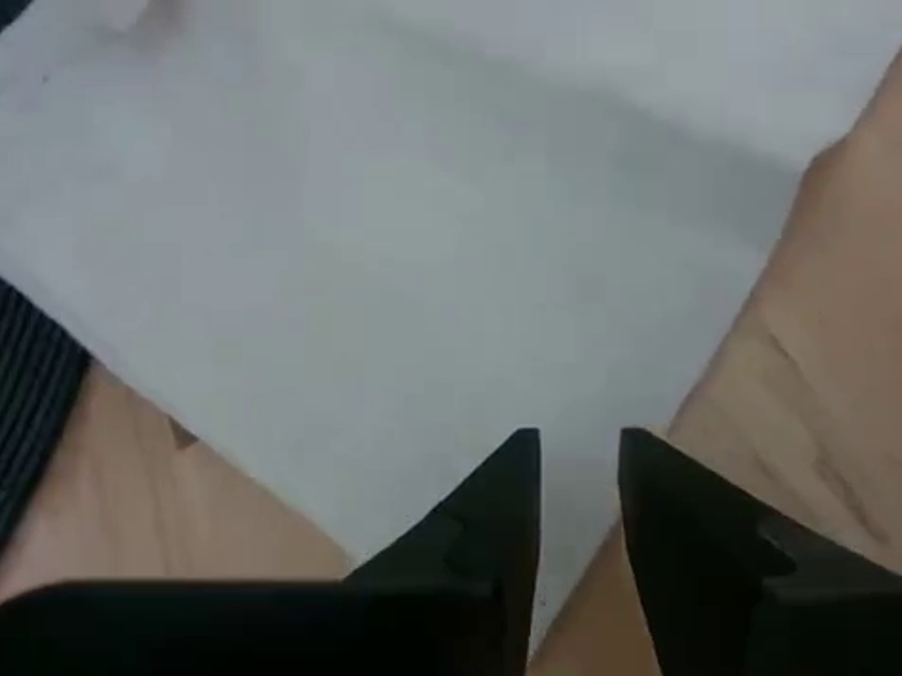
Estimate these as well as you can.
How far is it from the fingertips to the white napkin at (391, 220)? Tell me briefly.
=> The distance from the fingertips to the white napkin at (391, 220) is 3 in.
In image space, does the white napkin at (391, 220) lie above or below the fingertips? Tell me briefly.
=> In the image, the white napkin at (391, 220) is above the fingertips.
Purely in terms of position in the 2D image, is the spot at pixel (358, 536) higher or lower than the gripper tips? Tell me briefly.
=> In the 2D image, the spot at pixel (358, 536) appears lower than the gripper tips.
